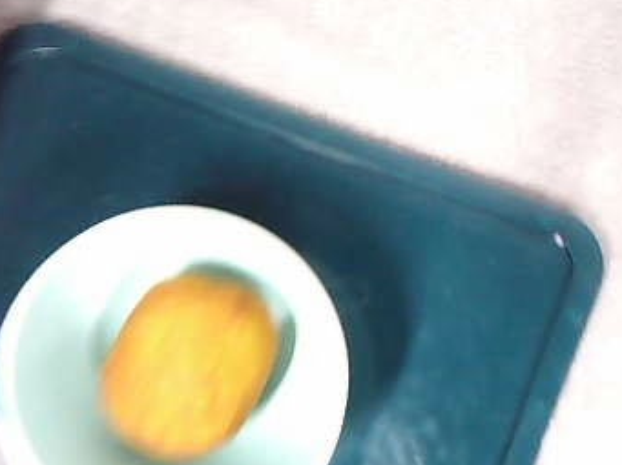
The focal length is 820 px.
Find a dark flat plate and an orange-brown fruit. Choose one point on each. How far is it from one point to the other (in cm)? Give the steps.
Dark flat plate: at (436, 305), depth ≈ 33.8 cm
Orange-brown fruit: at (188, 363), depth ≈ 29.4 cm
Offset across the image ≈ 9.3 cm
Depth offset = 33.8 − 29.4 = 4.4 cm
Total distance = √(offset across the image² + depth offset²) = √(9.3² + 4.4²) = 10.3 cm
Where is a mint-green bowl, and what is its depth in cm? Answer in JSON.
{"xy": [51, 433], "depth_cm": 29.8}
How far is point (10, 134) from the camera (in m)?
0.337
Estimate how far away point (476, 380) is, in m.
0.338
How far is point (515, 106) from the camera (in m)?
0.340
